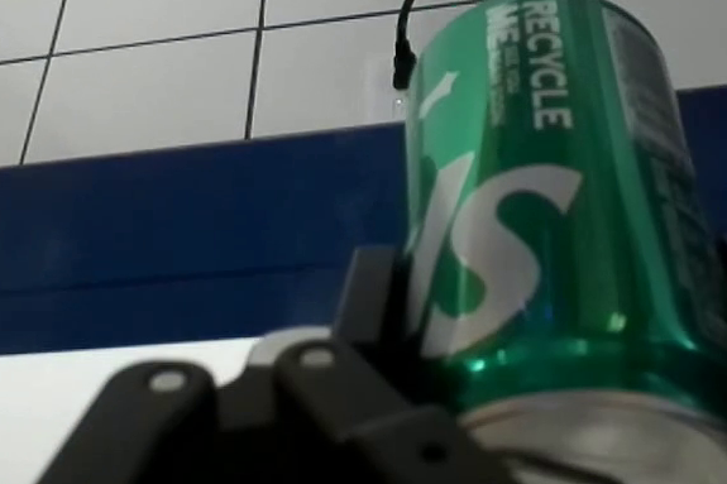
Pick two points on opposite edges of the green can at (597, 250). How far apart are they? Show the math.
Real size ≈ 5.0 cm
Endpoints: (406, 302), (705, 222)
Size in the image = √((705 - 406)² + (302 - 222)²) = 310 px
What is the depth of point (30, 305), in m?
0.297
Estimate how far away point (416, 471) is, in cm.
9.0
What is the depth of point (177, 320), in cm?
28.2
